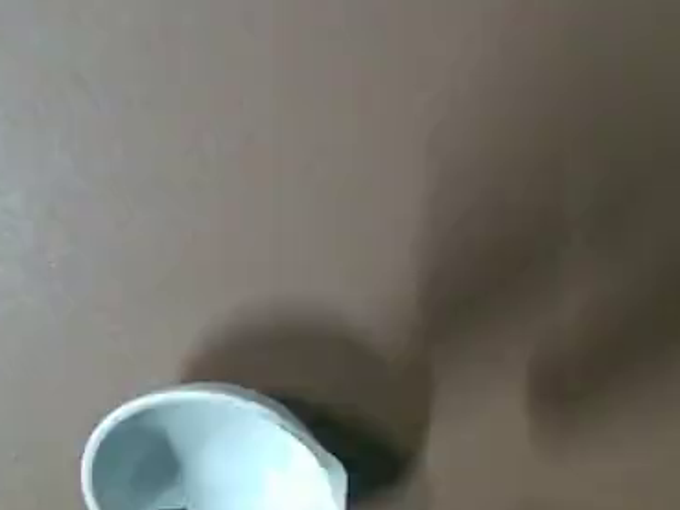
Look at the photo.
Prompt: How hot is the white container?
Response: Can't tell from a photo.

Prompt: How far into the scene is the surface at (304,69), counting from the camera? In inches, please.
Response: 5.7 in.

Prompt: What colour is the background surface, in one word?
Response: Brown

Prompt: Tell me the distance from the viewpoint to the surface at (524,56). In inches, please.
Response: 5.5 in.

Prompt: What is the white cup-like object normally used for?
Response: A cup-like container is normally used for holding liquids or other contents.

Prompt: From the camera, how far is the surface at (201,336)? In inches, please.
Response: 6.9 in.

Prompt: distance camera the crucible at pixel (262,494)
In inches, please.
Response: 7.1 in.

